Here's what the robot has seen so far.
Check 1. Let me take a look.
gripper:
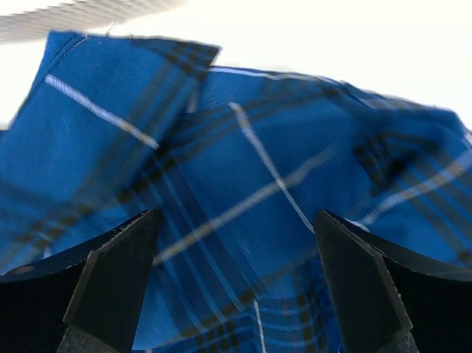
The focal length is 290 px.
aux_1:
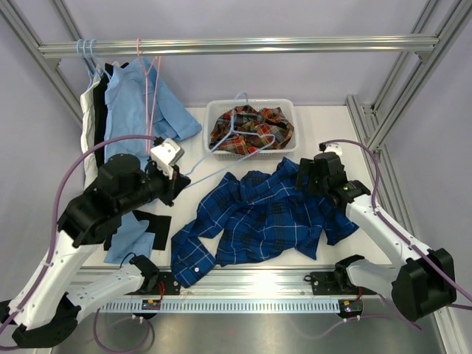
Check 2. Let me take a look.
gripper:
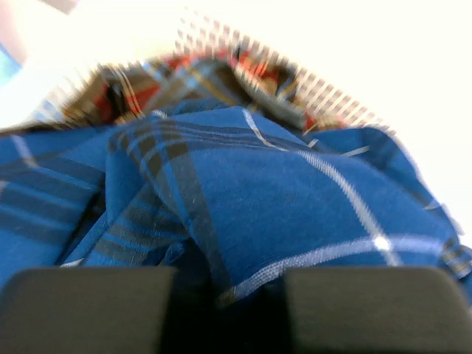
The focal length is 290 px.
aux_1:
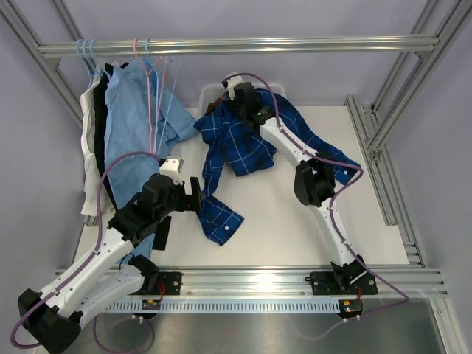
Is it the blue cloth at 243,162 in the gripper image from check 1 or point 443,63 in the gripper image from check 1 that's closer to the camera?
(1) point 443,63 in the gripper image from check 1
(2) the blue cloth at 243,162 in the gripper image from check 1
(2)
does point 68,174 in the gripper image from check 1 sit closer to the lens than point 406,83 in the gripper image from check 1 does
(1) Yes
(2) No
(1)
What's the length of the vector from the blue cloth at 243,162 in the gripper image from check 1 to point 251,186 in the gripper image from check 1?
1.4 cm
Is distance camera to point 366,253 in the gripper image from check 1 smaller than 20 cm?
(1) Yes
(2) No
(1)
